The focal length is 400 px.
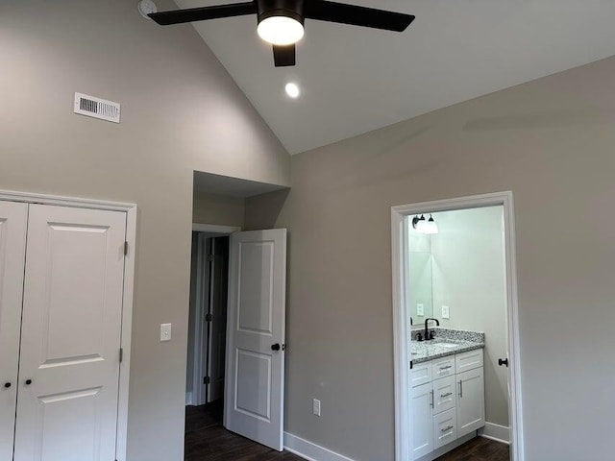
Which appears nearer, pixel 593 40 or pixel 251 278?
pixel 593 40

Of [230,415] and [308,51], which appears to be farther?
[230,415]

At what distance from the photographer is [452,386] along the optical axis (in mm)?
3600

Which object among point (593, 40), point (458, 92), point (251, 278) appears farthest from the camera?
point (251, 278)

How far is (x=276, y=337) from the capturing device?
3770 mm

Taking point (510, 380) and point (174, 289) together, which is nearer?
point (510, 380)

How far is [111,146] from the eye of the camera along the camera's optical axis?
109 inches

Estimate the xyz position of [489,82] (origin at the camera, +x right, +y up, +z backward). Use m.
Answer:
(1.14, 0.93, -2.49)

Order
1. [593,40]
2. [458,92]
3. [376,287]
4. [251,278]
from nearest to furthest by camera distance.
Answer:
[593,40]
[458,92]
[376,287]
[251,278]

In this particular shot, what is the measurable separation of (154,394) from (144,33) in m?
2.65

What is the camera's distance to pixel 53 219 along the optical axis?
2498 mm

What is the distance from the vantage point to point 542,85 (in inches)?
91.5

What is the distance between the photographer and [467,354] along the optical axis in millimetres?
3850

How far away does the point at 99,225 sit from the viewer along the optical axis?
2.67 metres

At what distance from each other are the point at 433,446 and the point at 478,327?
1.31 metres

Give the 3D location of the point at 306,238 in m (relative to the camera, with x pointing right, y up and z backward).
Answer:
(-0.01, -0.08, -3.78)

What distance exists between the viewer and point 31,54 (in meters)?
2.48

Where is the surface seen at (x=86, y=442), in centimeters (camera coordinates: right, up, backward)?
(-142, -135, -254)

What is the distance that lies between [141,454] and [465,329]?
3217mm

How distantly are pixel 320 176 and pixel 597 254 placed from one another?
86.9 inches

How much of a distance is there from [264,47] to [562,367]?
2897mm

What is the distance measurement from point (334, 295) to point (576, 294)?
5.86 feet

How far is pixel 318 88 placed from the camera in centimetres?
317
